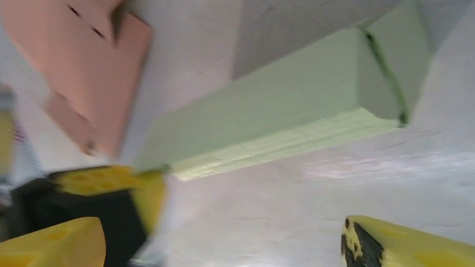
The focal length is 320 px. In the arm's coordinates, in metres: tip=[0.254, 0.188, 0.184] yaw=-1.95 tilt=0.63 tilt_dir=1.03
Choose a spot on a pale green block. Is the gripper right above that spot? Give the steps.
Pale green block: at (325, 96)
Going straight down, the gripper lands at: (307, 148)
Offset right in the image ~ 0.006 m
Offset up in the image ~ 0.026 m
Image right, in the arm's axes = (cos(yaw), sin(yaw)) = (cos(-1.95), sin(-1.95)) = (-0.370, -0.929)
Image up, in the arm's axes = (-sin(yaw), cos(yaw)) = (0.929, -0.370)
Move = offset right * image right + offset up * image up = 0.006 * (-0.370, -0.929) + 0.026 * (0.929, -0.370) = (0.022, -0.015) m
Goal = tip + move = (0.254, 0.188) + (0.022, -0.015) = (0.276, 0.173) m
Length of the move = sqrt(0.022**2 + (-0.015)**2) = 0.027 m
Lined up (within 0.02 m)? 0.027 >= 0.02, so no
